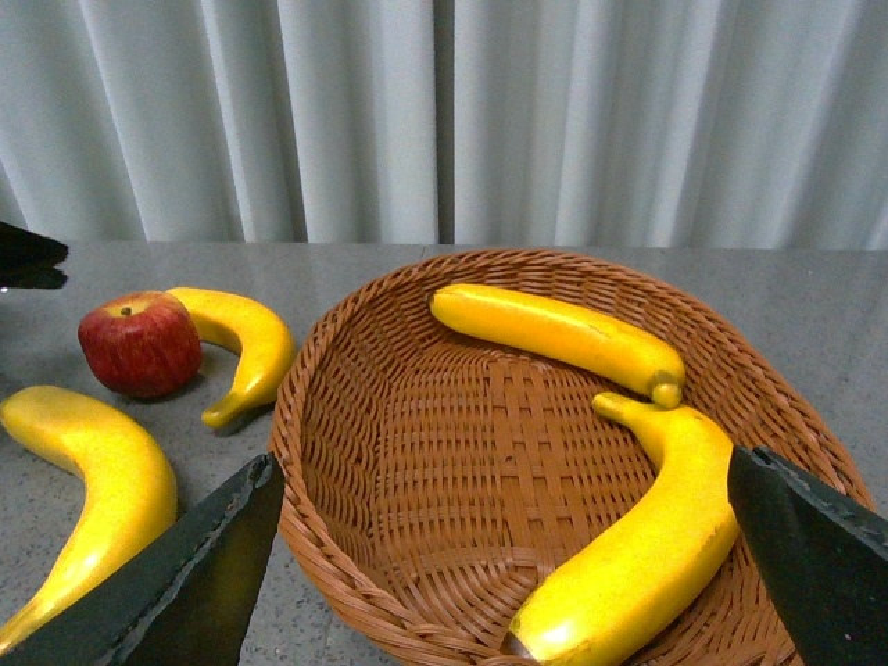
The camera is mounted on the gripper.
Which direction, left or right, aligns the end effector with the red apple at x=139, y=343? left
In the gripper frame, how far must I translate up or down so I'm aligned with the longer banana at x=92, y=471? Use mm. down by 121
To center the gripper on the longer banana at x=92, y=471, go left or right? left
What's the distance from my viewpoint to the red apple at x=139, y=343? Use mm. Number only. 349
How far is the longer banana at x=92, y=471 beyond where the jaws currently end, along the gripper axis? Use mm. Number only. 124
